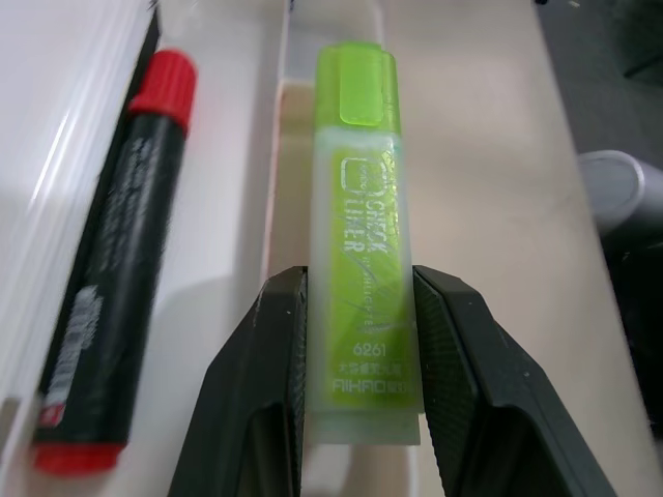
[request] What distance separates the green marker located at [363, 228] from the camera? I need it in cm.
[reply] Looks like 9.2 centimeters.
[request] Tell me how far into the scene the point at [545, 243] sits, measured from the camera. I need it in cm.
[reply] Its depth is about 15.8 centimeters.
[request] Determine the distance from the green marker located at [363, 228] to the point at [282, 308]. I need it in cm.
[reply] Approximately 3.0 centimeters.
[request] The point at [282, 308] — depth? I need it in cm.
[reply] I'd say 7.2 centimeters.
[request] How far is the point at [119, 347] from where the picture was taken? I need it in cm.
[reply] I'd say 10.3 centimeters.
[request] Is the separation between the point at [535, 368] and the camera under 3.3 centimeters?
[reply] No.
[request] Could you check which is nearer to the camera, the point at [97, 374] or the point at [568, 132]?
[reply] The point at [97, 374], by the look of it.
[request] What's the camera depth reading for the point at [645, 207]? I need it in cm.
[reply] 31.4 centimeters.
